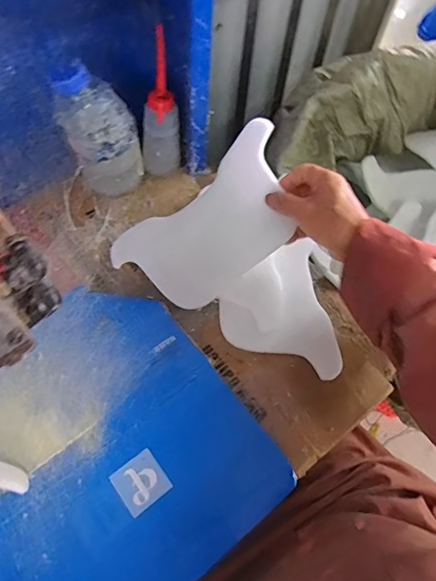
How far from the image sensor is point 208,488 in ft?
1.451

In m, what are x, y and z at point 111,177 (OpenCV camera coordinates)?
(-0.136, -0.145, 0.567)

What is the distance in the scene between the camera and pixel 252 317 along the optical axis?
0.525 meters

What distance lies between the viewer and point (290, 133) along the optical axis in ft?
2.052

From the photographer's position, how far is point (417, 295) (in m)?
0.400

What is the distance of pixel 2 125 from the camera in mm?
508

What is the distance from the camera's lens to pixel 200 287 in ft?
1.774

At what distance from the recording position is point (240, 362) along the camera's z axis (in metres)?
0.505

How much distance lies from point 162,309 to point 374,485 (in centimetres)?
30.6

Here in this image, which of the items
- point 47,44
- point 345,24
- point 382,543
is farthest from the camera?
point 345,24

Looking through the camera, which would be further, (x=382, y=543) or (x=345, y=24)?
(x=345, y=24)

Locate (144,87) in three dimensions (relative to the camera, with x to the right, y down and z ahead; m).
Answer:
(-0.094, -0.263, 0.573)

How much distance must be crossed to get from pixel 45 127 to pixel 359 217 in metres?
0.380

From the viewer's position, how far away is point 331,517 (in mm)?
476

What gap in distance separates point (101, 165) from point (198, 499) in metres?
0.400

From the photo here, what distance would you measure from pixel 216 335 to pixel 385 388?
20.0 cm

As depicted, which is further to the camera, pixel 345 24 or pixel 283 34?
pixel 345 24

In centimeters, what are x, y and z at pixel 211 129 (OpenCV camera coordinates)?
(-1.2, -30.1, 83.0)

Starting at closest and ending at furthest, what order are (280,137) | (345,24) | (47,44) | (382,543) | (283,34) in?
(382,543) < (47,44) < (280,137) < (283,34) < (345,24)

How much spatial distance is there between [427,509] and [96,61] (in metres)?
0.631

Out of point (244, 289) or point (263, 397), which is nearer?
point (263, 397)

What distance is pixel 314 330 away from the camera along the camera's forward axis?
51.6cm

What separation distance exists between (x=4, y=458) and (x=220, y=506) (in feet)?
0.716
